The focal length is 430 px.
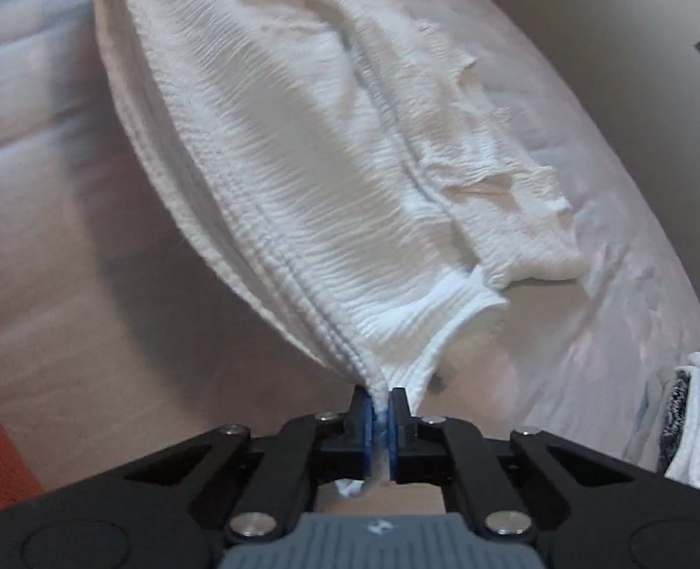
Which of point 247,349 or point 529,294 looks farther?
point 529,294

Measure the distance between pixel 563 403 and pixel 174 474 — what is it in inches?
14.10

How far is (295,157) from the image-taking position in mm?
237

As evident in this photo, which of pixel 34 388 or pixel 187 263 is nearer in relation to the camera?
pixel 34 388

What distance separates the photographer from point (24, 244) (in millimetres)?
175

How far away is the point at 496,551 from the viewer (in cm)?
4.8

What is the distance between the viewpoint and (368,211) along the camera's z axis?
0.801 ft

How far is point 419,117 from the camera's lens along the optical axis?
38.5 centimetres

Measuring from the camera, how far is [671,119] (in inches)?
52.76

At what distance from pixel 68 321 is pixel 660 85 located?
1.995 meters

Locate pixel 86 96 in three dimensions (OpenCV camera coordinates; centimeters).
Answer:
(-17.0, -12.0, 22.3)

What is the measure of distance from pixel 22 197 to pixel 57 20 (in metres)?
0.168

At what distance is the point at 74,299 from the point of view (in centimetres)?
18.0

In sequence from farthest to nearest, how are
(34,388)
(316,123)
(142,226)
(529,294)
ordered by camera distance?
(529,294) → (316,123) → (142,226) → (34,388)

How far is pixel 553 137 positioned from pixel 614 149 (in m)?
1.230

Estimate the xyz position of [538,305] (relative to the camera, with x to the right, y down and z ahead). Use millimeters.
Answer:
(179, 20, 388)

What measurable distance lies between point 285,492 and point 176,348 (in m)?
0.153

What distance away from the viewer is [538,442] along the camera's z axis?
81mm

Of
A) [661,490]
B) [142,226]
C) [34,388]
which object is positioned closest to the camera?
[661,490]

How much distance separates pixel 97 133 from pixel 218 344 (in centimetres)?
14.8

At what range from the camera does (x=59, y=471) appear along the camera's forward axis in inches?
5.63

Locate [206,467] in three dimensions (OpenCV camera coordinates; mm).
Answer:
(-27, 33, 72)
